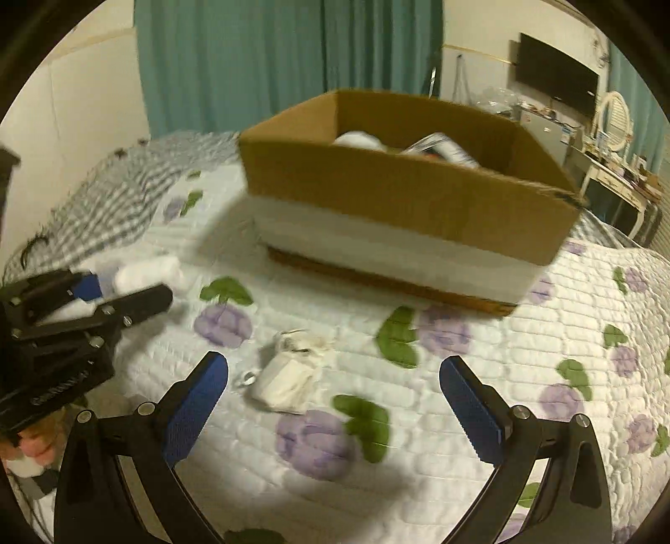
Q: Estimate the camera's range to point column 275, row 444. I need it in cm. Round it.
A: 12 centimeters or so.
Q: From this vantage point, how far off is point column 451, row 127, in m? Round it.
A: 0.22 meters, roughly.
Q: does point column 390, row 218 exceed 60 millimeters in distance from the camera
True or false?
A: True
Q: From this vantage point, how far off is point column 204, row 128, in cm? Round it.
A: Close to 88 centimeters.
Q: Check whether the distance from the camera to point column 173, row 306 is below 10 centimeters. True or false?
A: False
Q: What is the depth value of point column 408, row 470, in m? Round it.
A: 0.11 meters or so.
